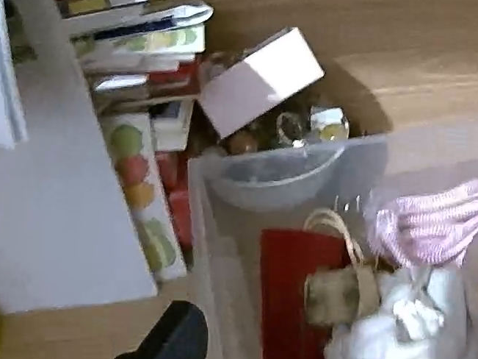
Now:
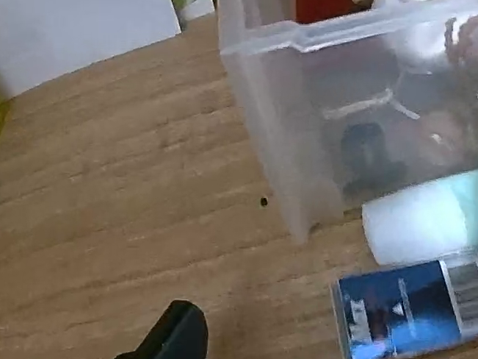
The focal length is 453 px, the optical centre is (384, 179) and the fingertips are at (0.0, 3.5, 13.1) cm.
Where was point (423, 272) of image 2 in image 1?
out of view
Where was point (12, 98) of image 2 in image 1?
[4, 315]
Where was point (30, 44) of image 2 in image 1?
[22, 283]
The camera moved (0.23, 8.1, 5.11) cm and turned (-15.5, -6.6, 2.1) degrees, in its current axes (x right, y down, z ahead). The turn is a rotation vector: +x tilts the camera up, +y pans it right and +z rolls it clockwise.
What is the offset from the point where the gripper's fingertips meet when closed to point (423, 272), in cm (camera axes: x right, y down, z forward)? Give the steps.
In image 1: out of view, so can't triangulate
Depth by eye ≈ 12.6 cm
Right of the camera = (x - centre x) · depth / focal length = (423 - 384) · 12.6 / 453 = 1.1 cm
Down from the camera = (y - centre y) · depth / focal length = (272 - 179) · 12.6 / 453 = 2.6 cm
Offset = (right, down, depth) - fingertips = (1.1, 2.6, 12.6) - (0.0, 3.5, 13.1) = (1.1, -0.9, -0.5) cm
Between the fingers? yes
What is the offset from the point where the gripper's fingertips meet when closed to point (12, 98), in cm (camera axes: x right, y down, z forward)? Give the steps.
In image 1: (4, 315)
Lens distortion: too large to triangulate
Depth by eye ≈ 19.4 cm
Right of the camera ≈ -21.7 cm
Down from the camera ≈ -4.7 cm
Offset = (right, down, depth) - fingertips = (-21.7, -4.7, 19.4) - (0.0, 3.5, 13.1) = (-21.7, -8.2, 6.3) cm
Between the fingers? no
